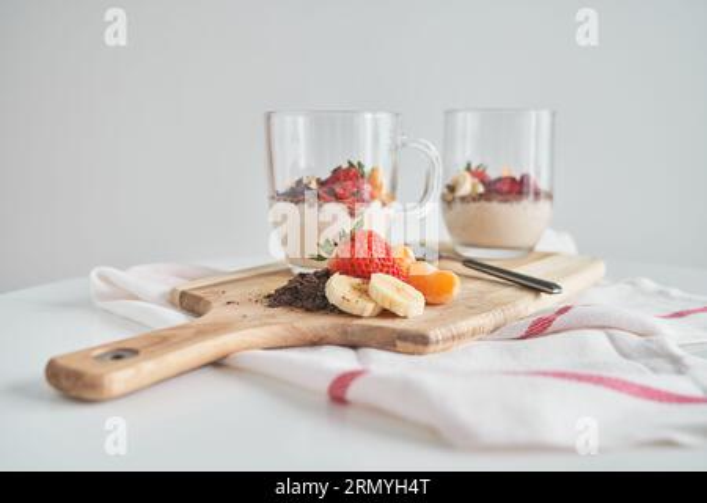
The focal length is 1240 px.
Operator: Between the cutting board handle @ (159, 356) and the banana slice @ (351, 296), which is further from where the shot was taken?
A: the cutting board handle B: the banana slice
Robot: B
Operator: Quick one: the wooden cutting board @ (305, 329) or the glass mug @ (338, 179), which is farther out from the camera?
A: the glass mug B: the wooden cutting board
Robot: A
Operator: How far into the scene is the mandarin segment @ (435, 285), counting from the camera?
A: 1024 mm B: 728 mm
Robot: B
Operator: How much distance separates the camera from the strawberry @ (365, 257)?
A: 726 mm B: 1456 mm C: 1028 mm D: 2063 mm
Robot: A
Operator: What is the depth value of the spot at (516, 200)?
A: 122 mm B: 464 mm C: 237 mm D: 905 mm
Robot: D
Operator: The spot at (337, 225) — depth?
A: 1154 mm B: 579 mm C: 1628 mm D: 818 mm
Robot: D
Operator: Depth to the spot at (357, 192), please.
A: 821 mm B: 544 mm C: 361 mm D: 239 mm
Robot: A
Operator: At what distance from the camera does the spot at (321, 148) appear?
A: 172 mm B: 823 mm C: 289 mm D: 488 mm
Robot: B
